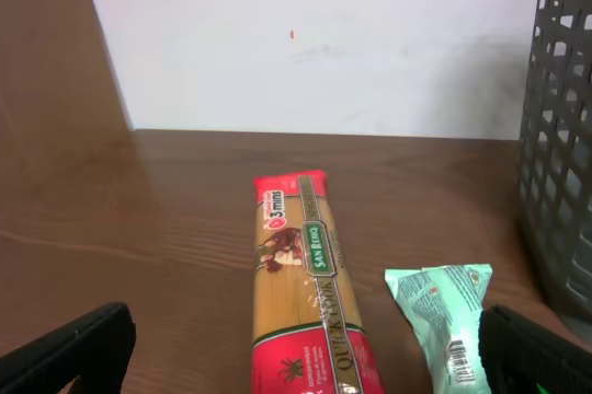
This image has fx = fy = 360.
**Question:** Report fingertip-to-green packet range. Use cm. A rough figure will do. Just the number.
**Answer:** 18

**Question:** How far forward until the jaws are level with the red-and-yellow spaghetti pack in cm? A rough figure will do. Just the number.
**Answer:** 15

